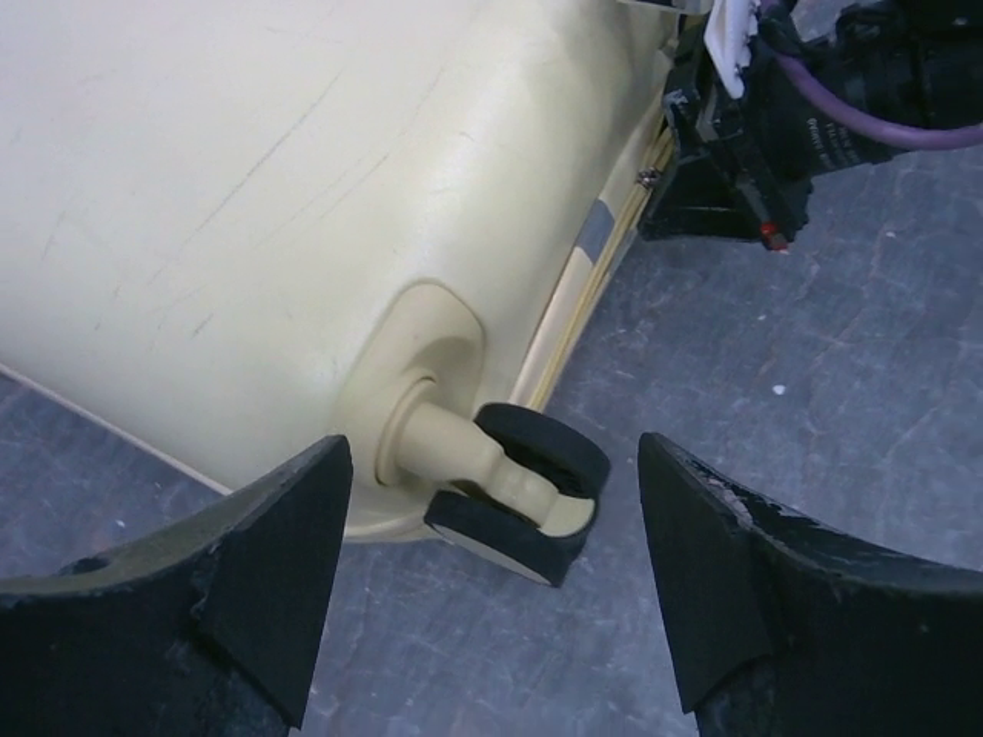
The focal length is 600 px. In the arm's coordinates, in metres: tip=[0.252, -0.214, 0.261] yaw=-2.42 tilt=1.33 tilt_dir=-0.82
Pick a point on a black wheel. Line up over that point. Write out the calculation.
Black wheel: at (561, 442)
Going straight down, the gripper lands at: (510, 500)
Gap right in the image ≈ 0.017 m
Gap up in the image ≈ 0.018 m
Image right, in the arm's axes = (cos(yaw), sin(yaw)) = (cos(-2.42), sin(-2.42)) = (-0.751, -0.661)
Image up, in the arm's axes = (-sin(yaw), cos(yaw)) = (0.661, -0.751)
Move = gap right * image right + gap up * image up = 0.017 * (-0.751, -0.661) + 0.018 * (0.661, -0.751) = (-0.001, -0.025) m
Goal = tip + move = (0.252, -0.214) + (-0.001, -0.025) = (0.251, -0.239) m
Distance to move = sqrt((-0.001)^2 + (-0.025)^2) = 0.025 m
Lined up to begin with (within 0.02 m)? 0.025 >= 0.02, so no
